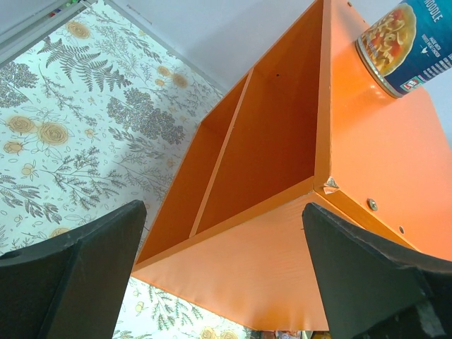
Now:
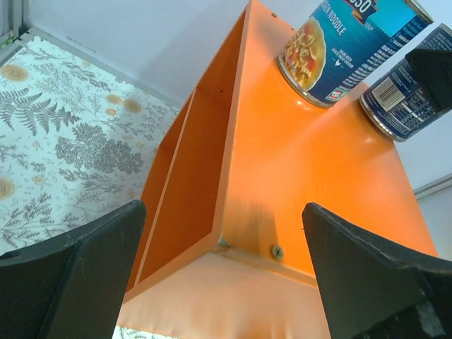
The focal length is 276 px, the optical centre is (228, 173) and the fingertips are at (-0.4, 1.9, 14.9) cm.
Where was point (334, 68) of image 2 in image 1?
[419, 56]
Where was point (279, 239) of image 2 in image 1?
[372, 195]
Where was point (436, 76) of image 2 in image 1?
out of view
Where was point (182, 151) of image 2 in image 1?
[238, 124]
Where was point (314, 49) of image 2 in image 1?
[402, 34]
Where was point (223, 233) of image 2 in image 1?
[332, 175]
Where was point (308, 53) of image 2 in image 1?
[394, 38]
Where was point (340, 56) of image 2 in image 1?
[428, 44]
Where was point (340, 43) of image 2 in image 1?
[433, 30]
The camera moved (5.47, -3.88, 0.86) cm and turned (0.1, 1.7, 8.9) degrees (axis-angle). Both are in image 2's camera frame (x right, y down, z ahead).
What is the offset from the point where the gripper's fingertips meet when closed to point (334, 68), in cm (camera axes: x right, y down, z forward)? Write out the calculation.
In image 1: (419, 56)
Lens distortion: small
Without the rotation = (419, 56) rotated by (-0.1, -1.7, -8.9) degrees = (387, 32)
Parallax in x = 387 − 334 = 53 px
Pixels from centre = 387 − 228 = 159 px
Depth = (focal length × move right − pixels from centre × move ahead) ÷ parallax = (276 × 5.47 − 159 × 0.86) ÷ 53 = (1509.72 − 136.74) ÷ 53 = 1372.98 ÷ 53 = 25.9 cm
Right of the camera ≈ 10.1 cm
Down from the camera ≈ -9.9 cm
From the fingertips = (right, down, depth) − fingertips = (10.1, -9.9, 25.9) − (-0.4, 1.9, 14.9) = (10.5, -11.8, 11.0) cm
Would closing now pinch that exact spot? no
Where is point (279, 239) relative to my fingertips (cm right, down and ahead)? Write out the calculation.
In image 1: (372, 195)
Lens distortion: small
Without the rotation = (372, 195) rotated by (-0.1, -1.7, -8.9) degrees = (363, 174)
Parallax in x = 363 − 279 = 84 px
Pixels from centre = 363 − 228 = 135 px
Depth = (focal length × move right − pixels from centre × move ahead) ÷ parallax = (276 × 5.47 − 135 × 0.86) ÷ 84 = (1509.72 − 116.1) ÷ 84 = 1393.62 ÷ 84 = 16.6 cm
Right of the camera = (x − centre x) × depth ÷ focal length = (279 − 228) × 16.6 ÷ 276 = 3.1 cm
Down from the camera = (y − centre y) × depth ÷ focal length = (239 − 173) × 16.6 ÷ 276 = 4.0 cm
From the fingertips = (right, down, depth) − fingertips = (3.1, 4.0, 16.6) − (-0.4, 1.9, 14.9) = (3.5, 2.1, 1.7) cm
Would closing now pinch that exact spot? no
